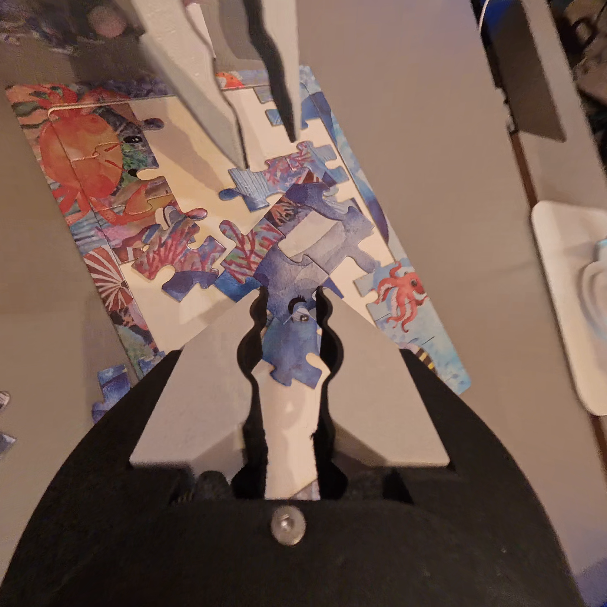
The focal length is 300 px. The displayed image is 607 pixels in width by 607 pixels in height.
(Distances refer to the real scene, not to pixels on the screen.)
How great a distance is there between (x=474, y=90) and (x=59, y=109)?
1.311 ft

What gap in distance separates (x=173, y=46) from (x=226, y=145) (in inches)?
1.63

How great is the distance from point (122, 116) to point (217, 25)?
11.8 centimetres

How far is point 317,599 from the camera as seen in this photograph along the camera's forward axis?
1.56 inches

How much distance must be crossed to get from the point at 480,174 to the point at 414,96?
0.103 metres

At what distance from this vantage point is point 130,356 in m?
0.159

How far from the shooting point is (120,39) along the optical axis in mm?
209

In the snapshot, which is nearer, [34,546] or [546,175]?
[34,546]

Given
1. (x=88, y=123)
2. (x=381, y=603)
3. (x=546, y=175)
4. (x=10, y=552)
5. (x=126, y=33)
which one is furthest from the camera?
(x=546, y=175)

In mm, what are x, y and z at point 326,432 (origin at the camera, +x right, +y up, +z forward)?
(5, -32, 72)

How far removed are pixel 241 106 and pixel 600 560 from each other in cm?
47.4

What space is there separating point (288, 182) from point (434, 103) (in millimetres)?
207

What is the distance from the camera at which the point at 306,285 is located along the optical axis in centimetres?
17.2

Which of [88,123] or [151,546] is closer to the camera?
[151,546]

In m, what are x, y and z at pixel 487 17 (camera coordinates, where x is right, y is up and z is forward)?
(0.233, 0.361, 0.412)

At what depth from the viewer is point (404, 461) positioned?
0.062 meters

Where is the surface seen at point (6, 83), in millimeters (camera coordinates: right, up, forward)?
(-173, 127, 174)

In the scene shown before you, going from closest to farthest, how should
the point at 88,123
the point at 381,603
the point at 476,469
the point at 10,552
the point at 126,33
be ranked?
the point at 381,603 < the point at 476,469 < the point at 10,552 < the point at 88,123 < the point at 126,33

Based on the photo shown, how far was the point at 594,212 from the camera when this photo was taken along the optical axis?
0.384 metres

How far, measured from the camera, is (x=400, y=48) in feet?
1.070

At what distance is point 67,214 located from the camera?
0.167 m

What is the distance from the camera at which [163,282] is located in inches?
6.97

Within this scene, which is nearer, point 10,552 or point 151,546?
point 151,546
